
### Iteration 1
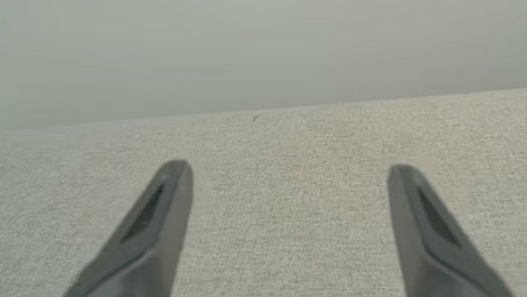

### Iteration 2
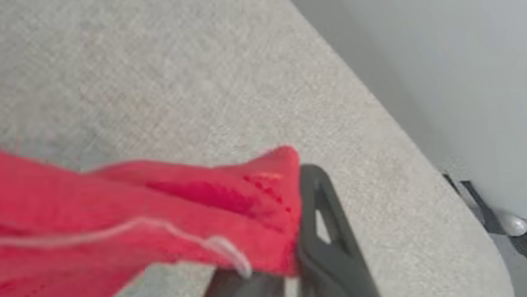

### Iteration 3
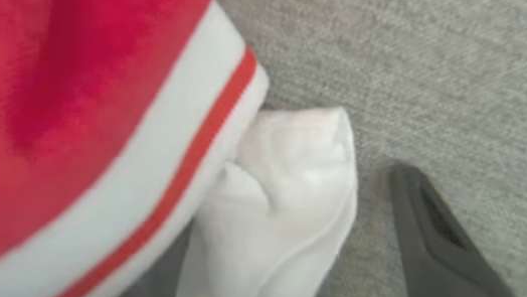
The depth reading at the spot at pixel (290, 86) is 92 millimetres.
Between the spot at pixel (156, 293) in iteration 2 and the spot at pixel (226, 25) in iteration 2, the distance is 127 millimetres.
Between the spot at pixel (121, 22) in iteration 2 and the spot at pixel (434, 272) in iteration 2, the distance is 262 millimetres.
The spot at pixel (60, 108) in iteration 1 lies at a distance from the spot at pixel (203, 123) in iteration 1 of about 435 millimetres.
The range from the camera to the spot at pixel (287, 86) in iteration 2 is 262 millimetres.
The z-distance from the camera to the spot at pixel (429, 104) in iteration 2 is 504 millimetres.
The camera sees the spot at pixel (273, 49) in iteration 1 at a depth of 653 millimetres.
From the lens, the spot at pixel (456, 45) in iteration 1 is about 596 millimetres away.
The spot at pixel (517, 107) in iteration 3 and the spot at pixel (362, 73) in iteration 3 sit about 29 millimetres from each other.
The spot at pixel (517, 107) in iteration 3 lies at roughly 88 millimetres from the camera.
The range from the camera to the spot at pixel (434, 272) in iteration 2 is 340 millimetres.
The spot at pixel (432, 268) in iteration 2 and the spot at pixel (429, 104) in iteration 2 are 217 millimetres apart.
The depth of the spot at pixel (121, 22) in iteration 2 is 206 millimetres.
